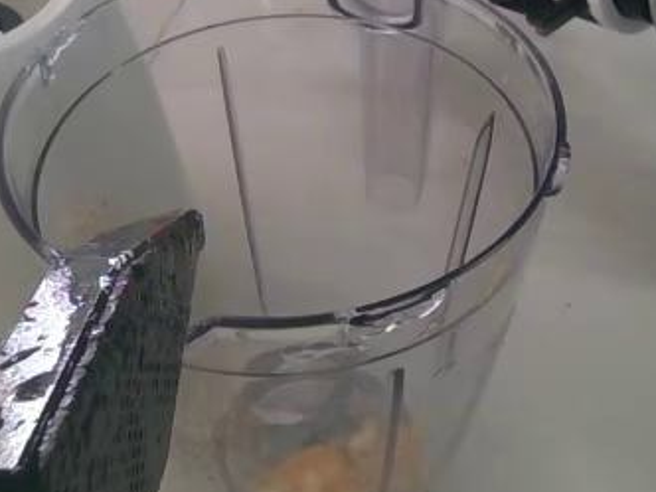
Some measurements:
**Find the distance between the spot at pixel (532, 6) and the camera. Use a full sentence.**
The spot at pixel (532, 6) lies at roughly 43.5 cm from the camera.

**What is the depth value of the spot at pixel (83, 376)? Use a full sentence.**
The spot at pixel (83, 376) lies at roughly 6.6 cm from the camera.

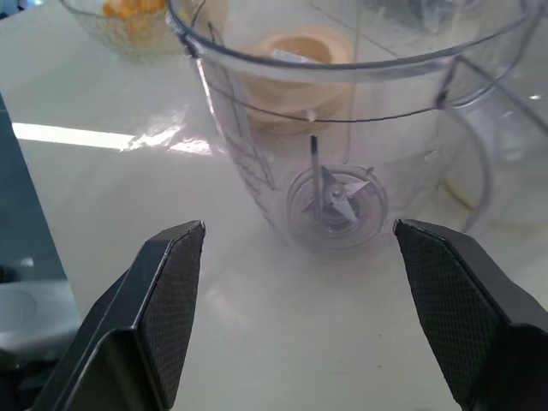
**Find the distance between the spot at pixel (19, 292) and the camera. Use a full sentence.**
The spot at pixel (19, 292) lies at roughly 37.9 cm from the camera.

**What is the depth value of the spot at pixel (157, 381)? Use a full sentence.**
The spot at pixel (157, 381) lies at roughly 6.2 cm from the camera.

